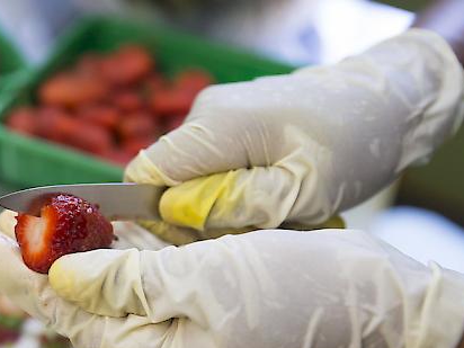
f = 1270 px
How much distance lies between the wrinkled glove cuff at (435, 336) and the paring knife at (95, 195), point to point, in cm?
17.5 cm
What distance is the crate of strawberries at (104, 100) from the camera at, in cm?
86.8 cm
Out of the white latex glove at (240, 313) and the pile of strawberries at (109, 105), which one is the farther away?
The pile of strawberries
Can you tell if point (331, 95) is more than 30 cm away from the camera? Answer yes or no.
Yes
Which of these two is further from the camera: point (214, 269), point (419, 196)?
Point (419, 196)
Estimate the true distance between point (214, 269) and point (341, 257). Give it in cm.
5.7 cm
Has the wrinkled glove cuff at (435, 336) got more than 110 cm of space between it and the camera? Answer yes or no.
No
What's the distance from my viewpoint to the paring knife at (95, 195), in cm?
61.7 cm
